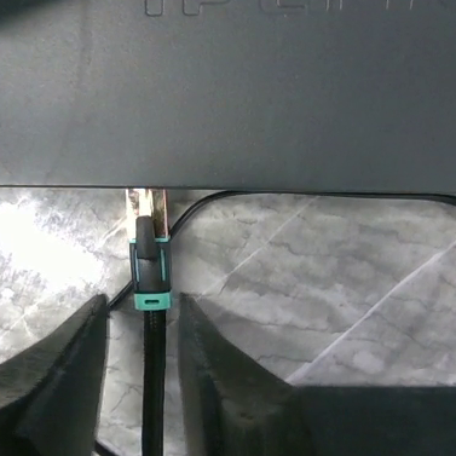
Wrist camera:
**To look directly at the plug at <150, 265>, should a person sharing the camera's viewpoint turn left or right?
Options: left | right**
left

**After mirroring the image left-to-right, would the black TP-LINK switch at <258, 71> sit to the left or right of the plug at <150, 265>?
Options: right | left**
left

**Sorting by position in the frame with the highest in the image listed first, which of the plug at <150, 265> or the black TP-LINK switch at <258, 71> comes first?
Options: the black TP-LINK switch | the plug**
the black TP-LINK switch

